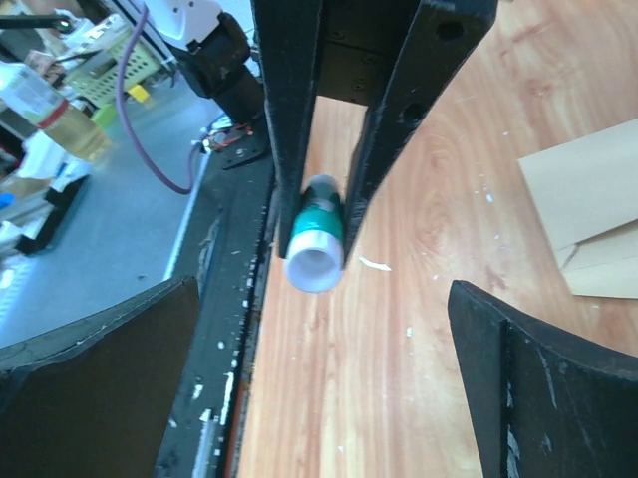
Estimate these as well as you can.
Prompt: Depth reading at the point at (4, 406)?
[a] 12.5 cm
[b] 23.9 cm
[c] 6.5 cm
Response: c

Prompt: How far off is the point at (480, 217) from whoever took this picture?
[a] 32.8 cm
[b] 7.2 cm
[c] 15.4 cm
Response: a

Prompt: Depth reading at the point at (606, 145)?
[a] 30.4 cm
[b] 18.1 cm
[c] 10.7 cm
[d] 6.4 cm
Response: a

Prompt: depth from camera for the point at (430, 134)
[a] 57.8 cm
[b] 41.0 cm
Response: b

